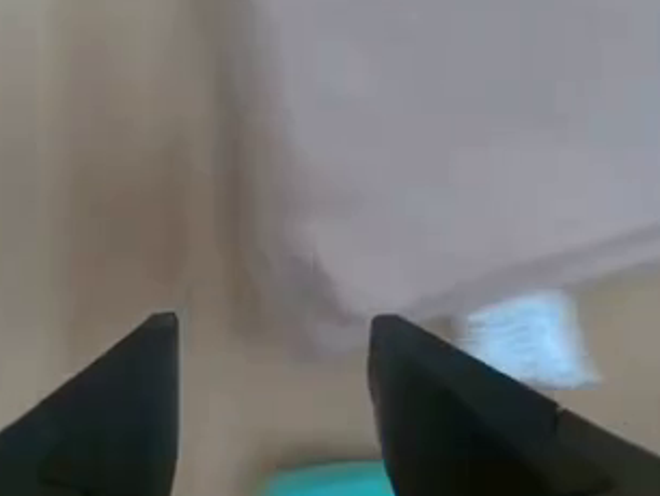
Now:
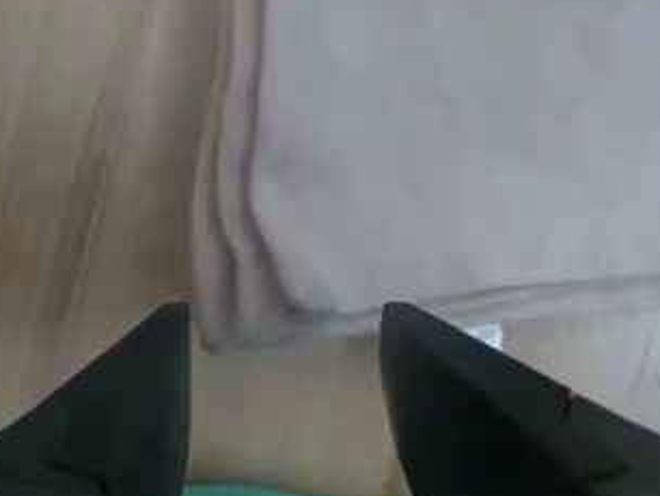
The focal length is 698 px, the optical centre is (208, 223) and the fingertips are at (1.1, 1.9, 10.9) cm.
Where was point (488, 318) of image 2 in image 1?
[544, 284]
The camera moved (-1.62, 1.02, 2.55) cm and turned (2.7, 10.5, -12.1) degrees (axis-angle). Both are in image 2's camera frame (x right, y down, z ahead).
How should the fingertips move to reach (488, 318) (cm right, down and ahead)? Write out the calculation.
In image 1: (544, 284)
Lens distortion: small
With the camera's turn undone = (544, 284) rotated by (-2.7, -10.5, 12.1) degrees = (378, 364)
Shift in x = 378 − 488 = -110 px
Pixels from centre = 378 − 208 = 170 px
Depth = (focal length × move right − pixels from centre × move ahead) ÷ shift = (698 × (-1.62) − 170 × 2.55) ÷ (-110) = (-1130.76 − 433.5) ÷ (-110) = -1564.26 ÷ (-110) = 14.2 cm
Right of the camera = (x − centre x) × depth ÷ focal length = (488 − 208) × 14.2 ÷ 698 = 5.7 cm
Down from the camera = (y − centre y) × depth ÷ focal length = (318 − 223) × 14.2 ÷ 698 = 1.9 cm
Offset = (right, down, depth) − fingertips = (5.7, 1.9, 14.2) − (1.1, 1.9, 10.9) = (4.6, 0.0, 3.3) cm
Between the fingers? no
